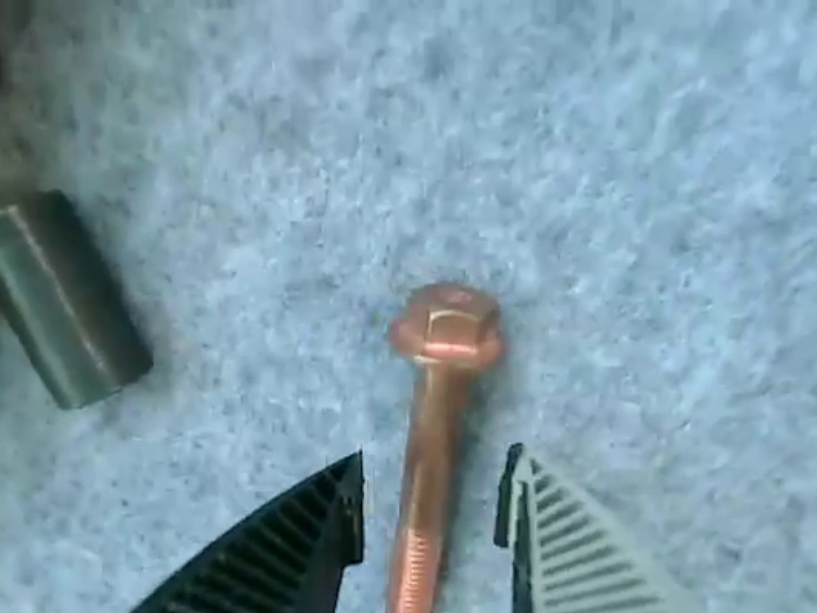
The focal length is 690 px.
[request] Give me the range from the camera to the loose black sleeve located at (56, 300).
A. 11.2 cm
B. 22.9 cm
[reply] A
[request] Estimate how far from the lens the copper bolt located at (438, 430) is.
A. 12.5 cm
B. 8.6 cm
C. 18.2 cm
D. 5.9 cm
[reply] A
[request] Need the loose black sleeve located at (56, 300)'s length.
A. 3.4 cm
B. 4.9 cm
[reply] A
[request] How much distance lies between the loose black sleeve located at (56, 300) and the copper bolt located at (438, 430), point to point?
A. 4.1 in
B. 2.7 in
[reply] B
